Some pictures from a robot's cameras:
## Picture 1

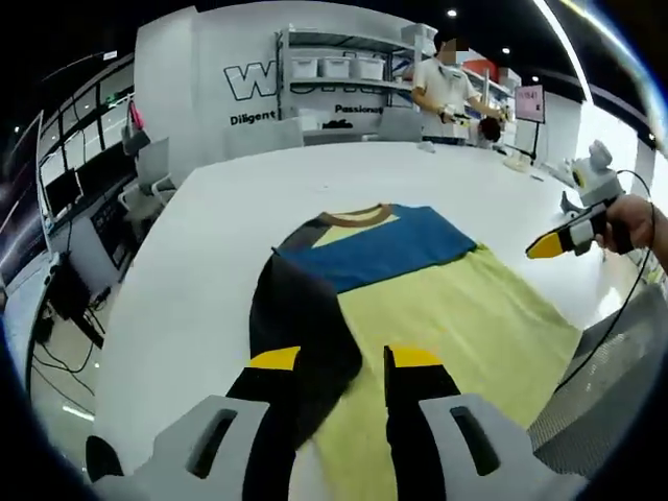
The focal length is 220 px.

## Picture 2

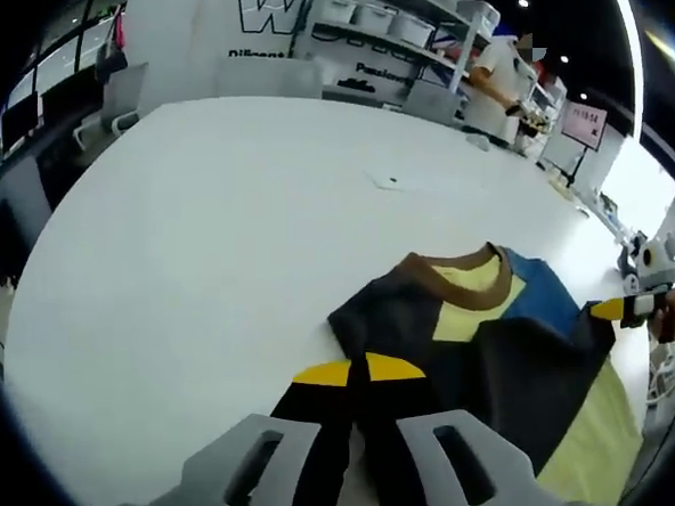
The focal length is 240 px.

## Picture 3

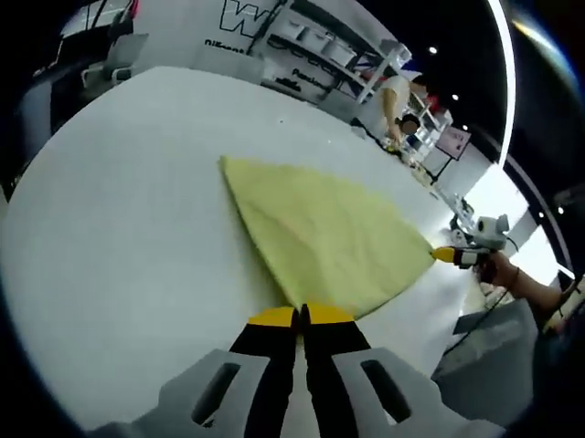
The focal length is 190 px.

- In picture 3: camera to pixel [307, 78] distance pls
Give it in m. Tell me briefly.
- 2.29 metres, roughly.
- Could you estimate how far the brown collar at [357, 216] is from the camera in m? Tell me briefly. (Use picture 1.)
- 0.40 metres or so.
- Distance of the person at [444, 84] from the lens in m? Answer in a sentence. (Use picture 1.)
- Its depth is about 1.08 metres.
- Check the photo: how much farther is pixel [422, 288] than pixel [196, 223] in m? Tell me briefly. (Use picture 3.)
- About 0.09 metres further away.
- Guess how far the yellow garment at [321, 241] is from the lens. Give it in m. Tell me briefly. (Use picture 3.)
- Around 0.20 metres.
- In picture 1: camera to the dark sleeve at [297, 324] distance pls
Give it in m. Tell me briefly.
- Depth: 0.19 metres.
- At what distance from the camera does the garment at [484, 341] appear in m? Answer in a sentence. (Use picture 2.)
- It's 0.14 metres away.
